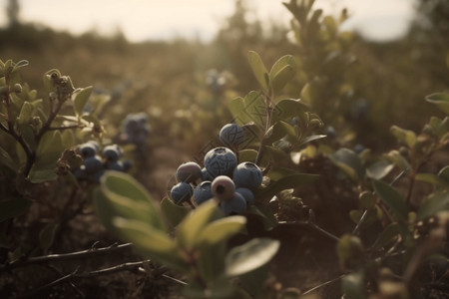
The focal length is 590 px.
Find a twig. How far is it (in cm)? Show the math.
Position in the image: (322, 284)
Edge pixels: (302, 294), (344, 274)
Span in pixels = √((344 - 302)² + (294 - 274)²) = 47 px
Actual span ≈ 1.9 cm
Depth = focal length × actual span / span in pixels = 590 × 1.9 / 47 = 23.9 cm
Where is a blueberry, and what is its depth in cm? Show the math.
Position in the image: (221, 161)
Edge pixels: (205, 162), (236, 160)
Span in pixels = √((236 - 205)² + (162 - 160)²) = 31 px
Actual span ≈ 1.2 cm
Depth = focal length × actual span / span in pixels = 590 × 1.2 / 31 = 22.8 cm
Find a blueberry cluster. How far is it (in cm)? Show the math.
Position in the image: (219, 181)
Edge pixels: (172, 187), (261, 180)
Span in pixels = √((261 - 172)² + (187 - 180)²) = 89 px
Actual span ≈ 3.4 cm
Depth = focal length × actual span / span in pixels = 590 × 3.4 / 89 = 22.5 cm
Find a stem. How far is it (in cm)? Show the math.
Position in the image: (266, 129)
Edge pixels: (257, 164), (270, 97)
Span in pixels = √((270 - 257)² + (164 - 97)²) = 68 px
Actual span ≈ 2.9 cm
Depth = focal length × actual span / span in pixels = 590 × 2.9 / 68 = 25.2 cm
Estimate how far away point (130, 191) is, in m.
0.180
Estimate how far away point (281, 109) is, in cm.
24.6
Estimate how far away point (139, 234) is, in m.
0.163
